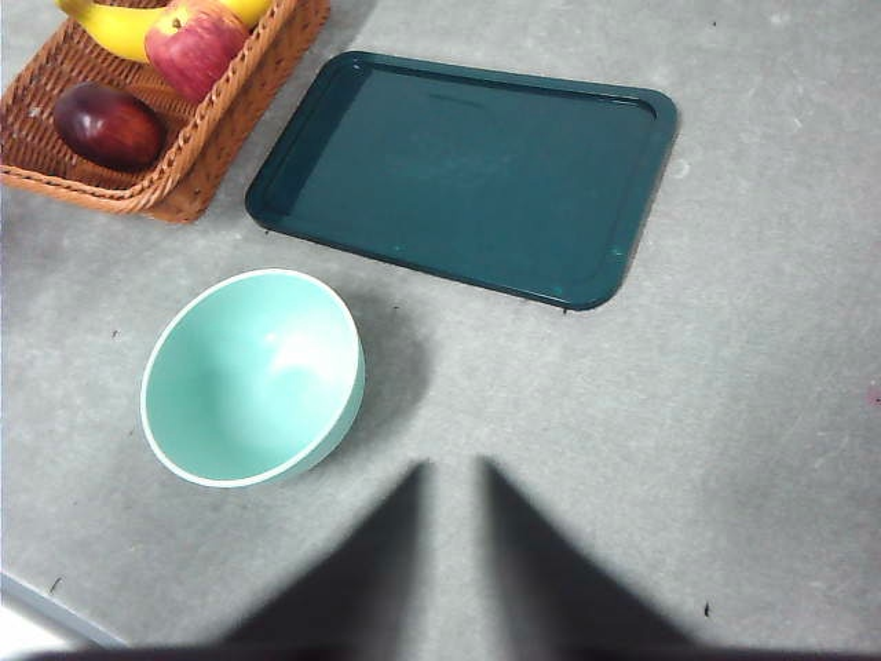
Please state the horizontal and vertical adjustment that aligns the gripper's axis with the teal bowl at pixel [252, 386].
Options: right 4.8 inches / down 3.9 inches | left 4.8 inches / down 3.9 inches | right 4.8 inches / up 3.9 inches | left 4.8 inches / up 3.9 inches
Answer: left 4.8 inches / down 3.9 inches
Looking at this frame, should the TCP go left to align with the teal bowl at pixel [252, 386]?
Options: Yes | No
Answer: Yes
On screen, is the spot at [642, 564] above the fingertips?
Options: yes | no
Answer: no
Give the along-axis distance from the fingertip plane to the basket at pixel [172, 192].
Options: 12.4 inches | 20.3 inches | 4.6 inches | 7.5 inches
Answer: 12.4 inches
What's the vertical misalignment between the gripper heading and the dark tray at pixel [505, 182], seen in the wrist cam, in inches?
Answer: Up 0.6 inches
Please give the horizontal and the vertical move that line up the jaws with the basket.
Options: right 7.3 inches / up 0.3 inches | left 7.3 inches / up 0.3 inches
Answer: left 7.3 inches / up 0.3 inches
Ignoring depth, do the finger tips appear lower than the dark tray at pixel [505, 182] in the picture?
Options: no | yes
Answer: yes
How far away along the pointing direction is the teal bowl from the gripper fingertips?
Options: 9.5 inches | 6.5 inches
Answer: 9.5 inches
